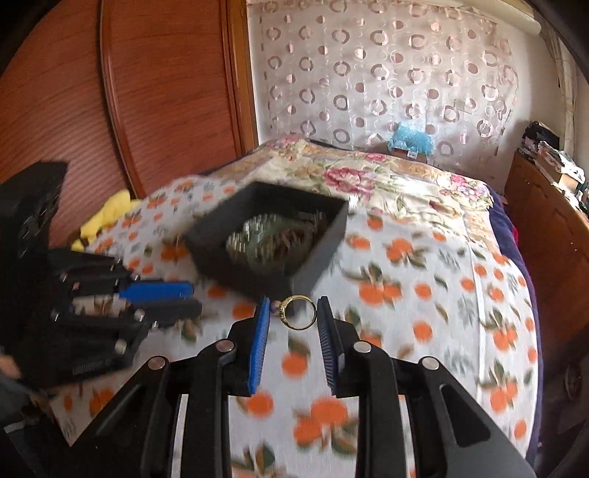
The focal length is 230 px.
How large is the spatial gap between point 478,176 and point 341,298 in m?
2.047

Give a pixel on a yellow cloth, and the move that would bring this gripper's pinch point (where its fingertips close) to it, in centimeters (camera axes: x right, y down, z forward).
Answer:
[107, 213], offset (-55.1, -13.8, 36.7)

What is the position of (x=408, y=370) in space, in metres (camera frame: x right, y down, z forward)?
(0.042, 0.045, 0.066)

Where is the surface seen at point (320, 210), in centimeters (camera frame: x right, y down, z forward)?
(3.1, -4.2, 25.4)

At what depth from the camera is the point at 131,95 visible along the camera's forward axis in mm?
556

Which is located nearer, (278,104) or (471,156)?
(471,156)

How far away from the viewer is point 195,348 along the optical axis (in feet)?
0.576

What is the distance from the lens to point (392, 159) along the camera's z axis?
3.660 ft

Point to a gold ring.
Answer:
[297, 311]

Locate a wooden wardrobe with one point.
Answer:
[110, 92]

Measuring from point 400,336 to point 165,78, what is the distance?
3.758ft

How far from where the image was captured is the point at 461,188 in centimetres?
92.6

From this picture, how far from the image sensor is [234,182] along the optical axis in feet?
1.319

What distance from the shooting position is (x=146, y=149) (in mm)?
734

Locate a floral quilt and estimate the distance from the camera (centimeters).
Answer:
[385,173], 105.2 centimeters

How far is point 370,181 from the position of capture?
98.9cm

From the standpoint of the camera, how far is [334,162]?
45.64 inches

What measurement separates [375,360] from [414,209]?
0.882 meters

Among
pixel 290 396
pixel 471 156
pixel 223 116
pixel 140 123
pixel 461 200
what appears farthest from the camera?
pixel 471 156

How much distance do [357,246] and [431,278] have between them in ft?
0.317

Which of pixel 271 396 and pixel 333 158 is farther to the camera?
pixel 333 158
